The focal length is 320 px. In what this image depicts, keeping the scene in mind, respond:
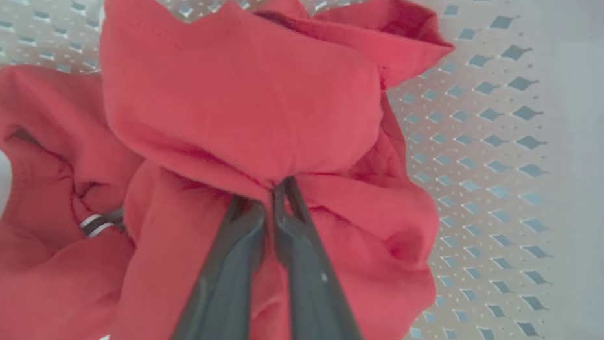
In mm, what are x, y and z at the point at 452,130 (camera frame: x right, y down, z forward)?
(80, -22, 177)

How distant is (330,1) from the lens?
6.01 inches

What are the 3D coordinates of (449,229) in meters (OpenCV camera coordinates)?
(0.083, 0.033, 0.186)

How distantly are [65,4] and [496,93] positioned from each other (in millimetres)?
192

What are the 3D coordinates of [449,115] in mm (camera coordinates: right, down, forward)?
(79, -29, 176)

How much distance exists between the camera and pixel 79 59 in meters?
0.143

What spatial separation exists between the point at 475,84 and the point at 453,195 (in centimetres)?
6.1

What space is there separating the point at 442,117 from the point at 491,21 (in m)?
0.053

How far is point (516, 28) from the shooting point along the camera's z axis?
136 mm

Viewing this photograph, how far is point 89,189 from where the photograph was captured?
0.142m

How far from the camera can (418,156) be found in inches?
7.73

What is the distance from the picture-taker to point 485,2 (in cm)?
13.7

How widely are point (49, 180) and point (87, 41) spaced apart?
0.070m

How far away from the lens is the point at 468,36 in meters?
0.149

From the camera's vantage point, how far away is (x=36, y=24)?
0.116 m

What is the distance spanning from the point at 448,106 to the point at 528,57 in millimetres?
42

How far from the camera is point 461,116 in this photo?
0.559 feet
